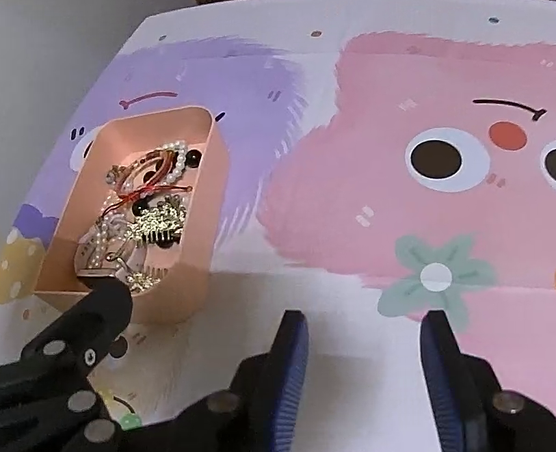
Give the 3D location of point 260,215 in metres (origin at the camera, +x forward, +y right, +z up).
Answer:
(0.323, -0.014, 0.008)

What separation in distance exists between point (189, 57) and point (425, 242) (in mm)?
369

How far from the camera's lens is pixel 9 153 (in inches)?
32.51

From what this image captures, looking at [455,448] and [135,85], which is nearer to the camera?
[455,448]

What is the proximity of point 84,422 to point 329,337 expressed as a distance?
0.196 m

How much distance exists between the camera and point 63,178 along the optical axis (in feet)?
1.374

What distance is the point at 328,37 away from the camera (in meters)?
0.438

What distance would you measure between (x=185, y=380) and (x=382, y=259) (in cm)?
15.8

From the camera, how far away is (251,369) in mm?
97

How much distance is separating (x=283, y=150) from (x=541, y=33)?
332 millimetres

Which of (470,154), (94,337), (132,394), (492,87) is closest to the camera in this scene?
(94,337)

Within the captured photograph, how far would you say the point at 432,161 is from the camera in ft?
1.021

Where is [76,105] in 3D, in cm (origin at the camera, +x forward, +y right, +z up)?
(102.3, -56.6, 31.5)

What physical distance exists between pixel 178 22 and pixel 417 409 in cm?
56.6

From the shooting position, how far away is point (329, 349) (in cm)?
25.3

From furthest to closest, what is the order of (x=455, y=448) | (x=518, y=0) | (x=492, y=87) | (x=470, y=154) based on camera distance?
(x=518, y=0)
(x=492, y=87)
(x=470, y=154)
(x=455, y=448)

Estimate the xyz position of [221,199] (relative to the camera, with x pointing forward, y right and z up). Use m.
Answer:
(0.338, -0.046, 0.021)

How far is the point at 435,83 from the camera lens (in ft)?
1.176

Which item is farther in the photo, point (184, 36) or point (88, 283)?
point (184, 36)

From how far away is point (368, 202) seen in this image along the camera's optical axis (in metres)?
0.305

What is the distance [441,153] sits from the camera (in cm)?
31.4

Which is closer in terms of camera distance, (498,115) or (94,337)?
(94,337)

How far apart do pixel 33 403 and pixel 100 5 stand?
4.132ft
